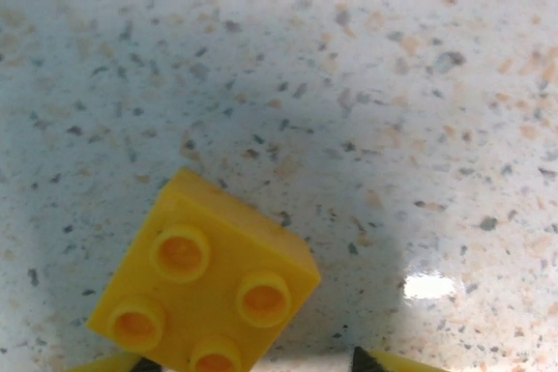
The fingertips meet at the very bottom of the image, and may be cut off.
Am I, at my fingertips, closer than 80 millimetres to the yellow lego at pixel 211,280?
yes

